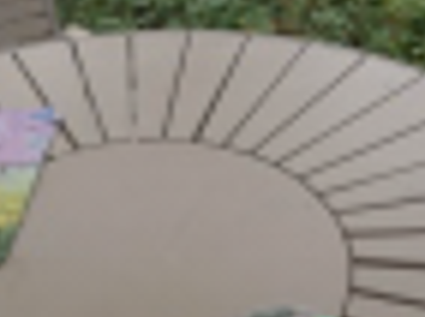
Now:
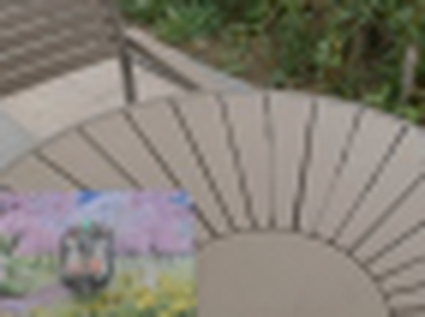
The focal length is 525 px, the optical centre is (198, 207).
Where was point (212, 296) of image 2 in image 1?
[49, 211]
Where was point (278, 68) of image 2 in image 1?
hidden
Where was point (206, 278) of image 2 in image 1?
[47, 190]
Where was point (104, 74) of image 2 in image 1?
hidden
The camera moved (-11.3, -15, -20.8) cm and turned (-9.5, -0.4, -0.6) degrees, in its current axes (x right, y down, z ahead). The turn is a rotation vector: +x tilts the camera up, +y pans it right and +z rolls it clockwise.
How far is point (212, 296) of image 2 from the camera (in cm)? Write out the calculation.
Match in image 1: (49, 211)
Lens distortion: too large to triangulate
Depth ≈ 55.3 cm
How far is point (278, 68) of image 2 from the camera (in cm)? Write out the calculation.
Match in image 1: hidden, so can't triangulate
Depth ≈ 222.3 cm
